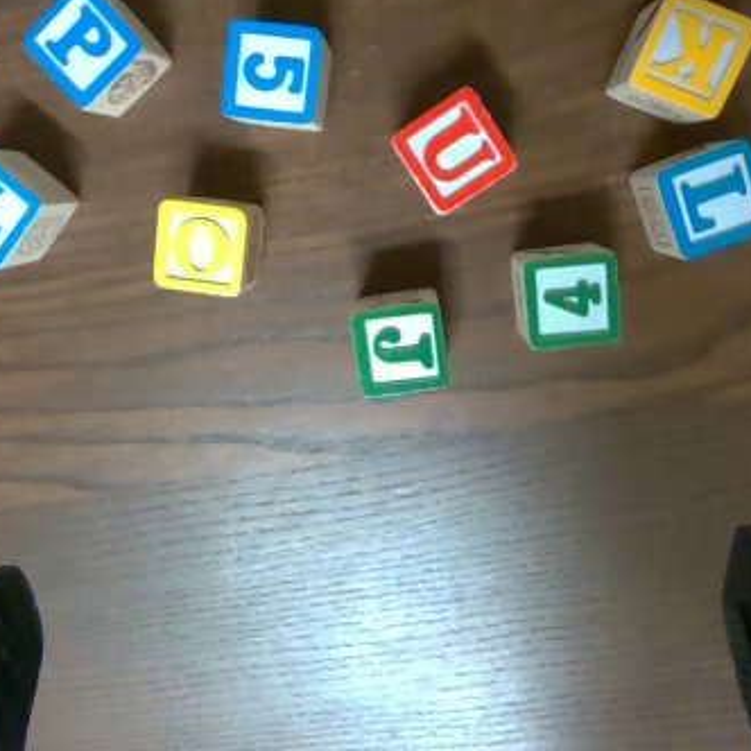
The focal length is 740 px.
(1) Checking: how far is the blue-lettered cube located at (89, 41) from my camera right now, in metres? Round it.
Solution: 0.23
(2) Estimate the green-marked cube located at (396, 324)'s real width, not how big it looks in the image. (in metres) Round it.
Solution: 0.03
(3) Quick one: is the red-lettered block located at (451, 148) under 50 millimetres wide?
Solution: Yes
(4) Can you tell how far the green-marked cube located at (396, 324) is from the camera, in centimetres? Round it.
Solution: 25
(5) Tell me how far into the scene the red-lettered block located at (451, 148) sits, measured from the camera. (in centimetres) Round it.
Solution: 23
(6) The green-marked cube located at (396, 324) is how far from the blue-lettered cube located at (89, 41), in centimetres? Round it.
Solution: 14
